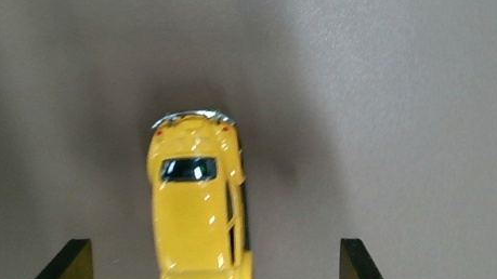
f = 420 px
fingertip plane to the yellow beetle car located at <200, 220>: 1.1 inches
